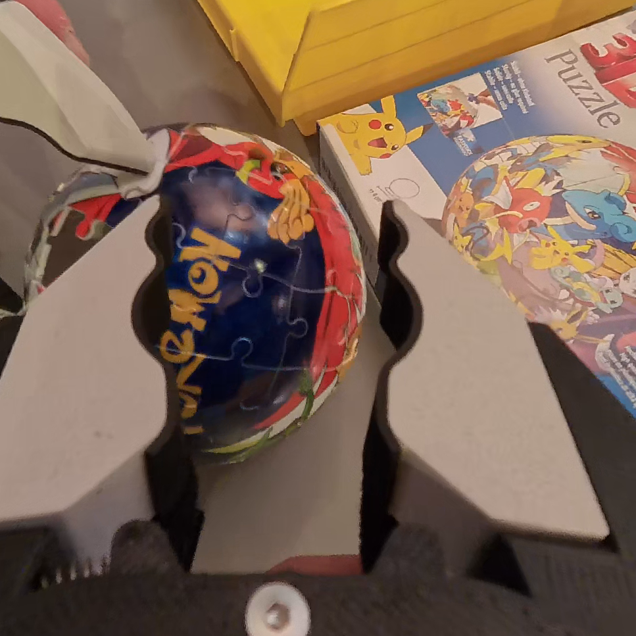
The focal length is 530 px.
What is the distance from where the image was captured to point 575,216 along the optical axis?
0.809 feet

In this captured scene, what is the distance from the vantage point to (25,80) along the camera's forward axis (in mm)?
124

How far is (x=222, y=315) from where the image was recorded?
0.147 meters

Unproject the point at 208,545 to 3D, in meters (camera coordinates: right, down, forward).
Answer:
(-0.050, 0.097, 0.242)

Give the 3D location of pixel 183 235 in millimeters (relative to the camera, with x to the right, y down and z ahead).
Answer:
(-39, -24, 144)

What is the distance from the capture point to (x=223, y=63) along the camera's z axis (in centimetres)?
34.2

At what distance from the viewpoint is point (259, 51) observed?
10.99 inches

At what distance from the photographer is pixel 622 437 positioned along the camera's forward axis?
78mm

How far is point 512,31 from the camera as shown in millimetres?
322

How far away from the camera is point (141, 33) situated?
0.353 m

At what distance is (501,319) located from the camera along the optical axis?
0.095m

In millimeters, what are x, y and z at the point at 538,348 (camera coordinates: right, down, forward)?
(35, 4, 91)
